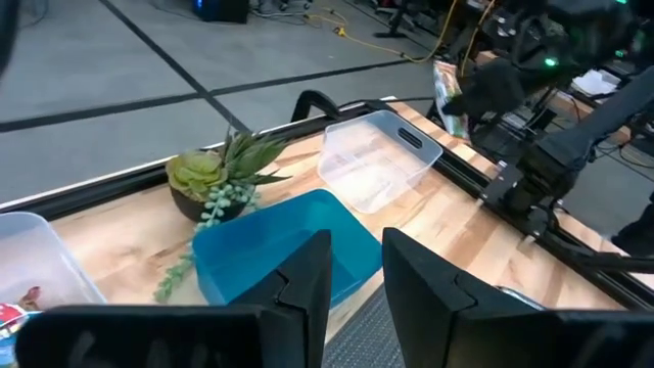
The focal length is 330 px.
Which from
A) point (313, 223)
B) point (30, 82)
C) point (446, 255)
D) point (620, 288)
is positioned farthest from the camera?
point (30, 82)

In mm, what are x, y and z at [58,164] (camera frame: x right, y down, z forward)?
(-1173, -101, 1418)

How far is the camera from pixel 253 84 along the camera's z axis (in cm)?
246.1

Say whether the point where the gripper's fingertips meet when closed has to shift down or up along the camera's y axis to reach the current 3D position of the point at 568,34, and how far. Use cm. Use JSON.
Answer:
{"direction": "up", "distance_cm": 18.4}

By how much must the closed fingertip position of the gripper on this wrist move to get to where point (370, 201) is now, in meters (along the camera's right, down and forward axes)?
(0.057, 0.004, 0.431)

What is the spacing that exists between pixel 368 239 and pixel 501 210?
0.358 metres

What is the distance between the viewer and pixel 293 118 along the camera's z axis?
0.739 metres

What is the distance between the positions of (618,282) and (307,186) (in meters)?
0.560

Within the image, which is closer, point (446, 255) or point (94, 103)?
point (446, 255)

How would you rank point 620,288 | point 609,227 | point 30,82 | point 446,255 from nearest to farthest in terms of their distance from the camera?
point 446,255 < point 620,288 < point 30,82 < point 609,227

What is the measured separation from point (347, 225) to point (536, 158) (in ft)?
1.205

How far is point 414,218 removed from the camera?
55.3 centimetres

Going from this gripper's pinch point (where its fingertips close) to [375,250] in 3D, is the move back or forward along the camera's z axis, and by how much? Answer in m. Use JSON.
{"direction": "forward", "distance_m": 0.281}

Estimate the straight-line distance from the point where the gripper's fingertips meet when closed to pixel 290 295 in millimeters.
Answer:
50

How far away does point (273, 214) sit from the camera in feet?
1.274

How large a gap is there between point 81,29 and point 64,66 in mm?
564

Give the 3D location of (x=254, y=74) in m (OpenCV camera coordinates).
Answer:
(-0.583, -0.887, 2.587)

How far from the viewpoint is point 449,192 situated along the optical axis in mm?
640

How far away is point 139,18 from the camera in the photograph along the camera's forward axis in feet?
8.807

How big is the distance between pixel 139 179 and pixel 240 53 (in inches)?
104.96

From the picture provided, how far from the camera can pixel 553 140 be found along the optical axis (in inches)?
21.39

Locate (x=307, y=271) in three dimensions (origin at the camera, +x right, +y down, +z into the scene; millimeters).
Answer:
(-5, 19, 74)

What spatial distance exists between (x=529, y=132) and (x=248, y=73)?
90.41 inches

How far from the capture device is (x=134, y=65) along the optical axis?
215.5cm

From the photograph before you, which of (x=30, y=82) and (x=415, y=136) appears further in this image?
(x=30, y=82)

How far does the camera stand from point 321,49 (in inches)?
134.31

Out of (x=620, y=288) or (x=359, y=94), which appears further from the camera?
(x=359, y=94)
